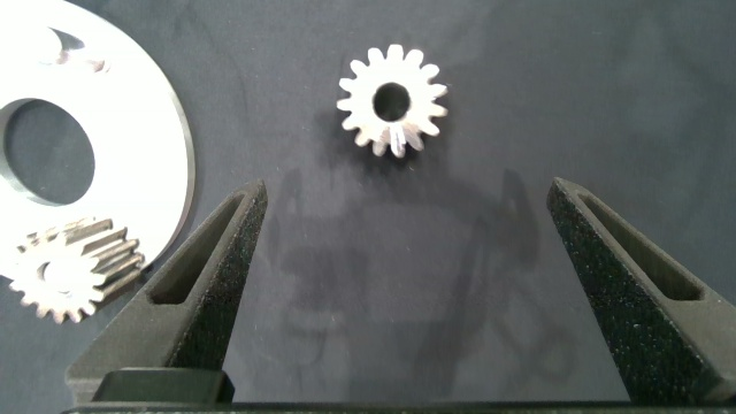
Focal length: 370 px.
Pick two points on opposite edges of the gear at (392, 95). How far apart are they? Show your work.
Physical span ≈ 3.9 cm
Endpoints: (392, 45), (392, 150)
Apparent span = 150 − 45 = 105 px
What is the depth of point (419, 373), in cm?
20.2
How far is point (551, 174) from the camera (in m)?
0.173
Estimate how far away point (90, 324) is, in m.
0.203
